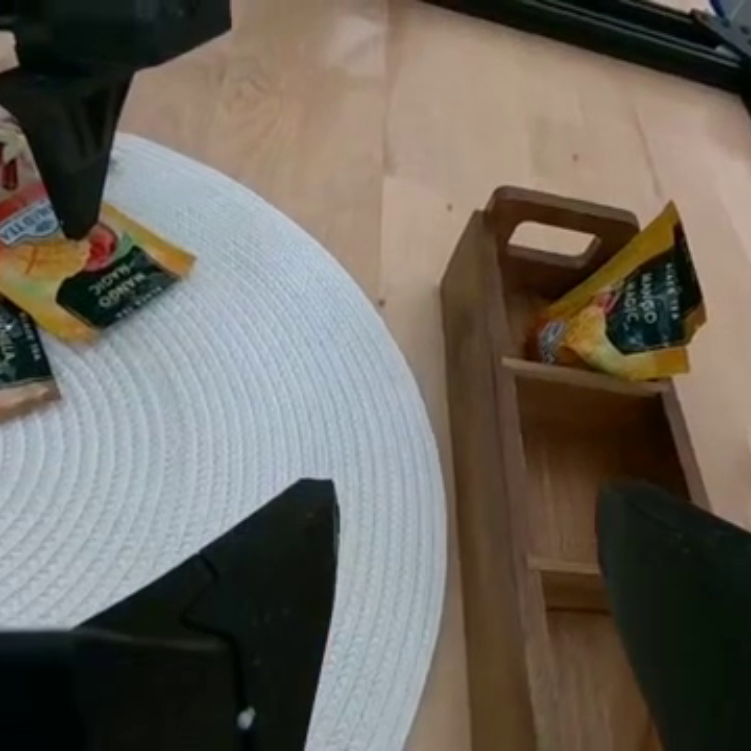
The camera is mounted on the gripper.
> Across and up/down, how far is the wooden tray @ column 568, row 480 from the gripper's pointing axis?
57 mm to the right; 82 mm down
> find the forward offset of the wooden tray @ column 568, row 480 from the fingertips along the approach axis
151 mm
